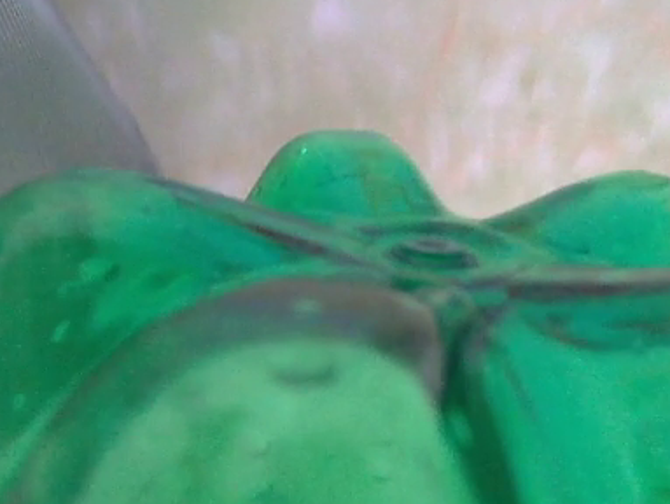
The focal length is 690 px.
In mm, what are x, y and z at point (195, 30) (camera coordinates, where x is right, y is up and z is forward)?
(-64, 101, 326)

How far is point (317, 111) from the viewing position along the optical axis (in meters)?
0.308

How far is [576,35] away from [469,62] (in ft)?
0.161

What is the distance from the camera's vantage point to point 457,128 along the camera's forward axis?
0.300 meters

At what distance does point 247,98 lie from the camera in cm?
31.3

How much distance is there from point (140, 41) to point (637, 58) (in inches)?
8.79

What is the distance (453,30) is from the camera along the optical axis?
314 mm

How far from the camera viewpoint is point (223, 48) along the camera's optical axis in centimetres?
32.2

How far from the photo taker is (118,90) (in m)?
0.320

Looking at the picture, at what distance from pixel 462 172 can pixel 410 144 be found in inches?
1.01

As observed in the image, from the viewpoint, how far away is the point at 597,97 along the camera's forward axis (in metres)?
0.298

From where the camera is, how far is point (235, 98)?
31.4cm

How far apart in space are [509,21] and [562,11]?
0.079 feet

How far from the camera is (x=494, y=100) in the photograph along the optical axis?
0.302 m

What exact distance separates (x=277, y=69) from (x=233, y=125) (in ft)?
0.108

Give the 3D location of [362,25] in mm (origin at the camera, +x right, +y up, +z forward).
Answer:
(13, 102, 319)

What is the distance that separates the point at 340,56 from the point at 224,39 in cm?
5.4

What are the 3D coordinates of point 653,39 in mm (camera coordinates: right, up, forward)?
(141, 94, 304)
